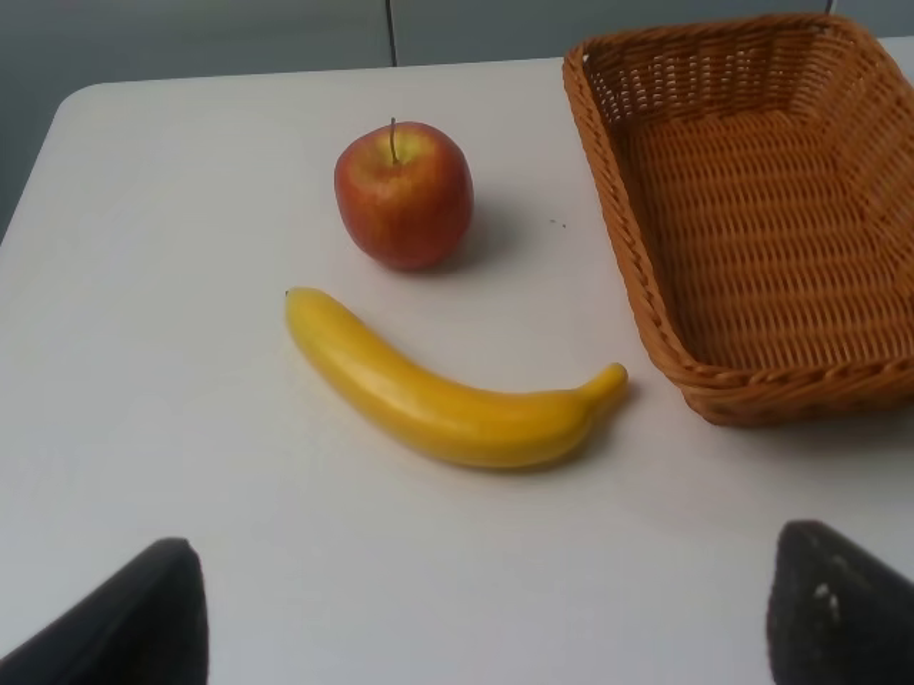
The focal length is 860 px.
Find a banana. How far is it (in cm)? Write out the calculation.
Pixel: (444, 393)
Edges: (306, 357), (591, 428)
Span in pixels = sqrt((591 - 306)**2 + (428 - 357)**2) = 294 px
Physical span ~ 15.4 cm
Depth = focal length * physical span / span in pixels = 860 * 15.4 / 294 = 45.0 cm
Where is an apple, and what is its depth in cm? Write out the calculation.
Pixel: (404, 194)
Edges: (371, 132), (443, 261)
Span in pixels = sqrt((443 - 371)**2 + (261 - 132)**2) = 148 px
Physical span ~ 8.4 cm
Depth = focal length * physical span / span in pixels = 860 * 8.4 / 148 = 48.8 cm
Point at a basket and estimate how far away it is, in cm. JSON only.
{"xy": [617, 213], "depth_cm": 45.3}
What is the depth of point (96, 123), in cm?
60.9
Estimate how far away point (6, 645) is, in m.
0.38
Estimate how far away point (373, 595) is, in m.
0.39
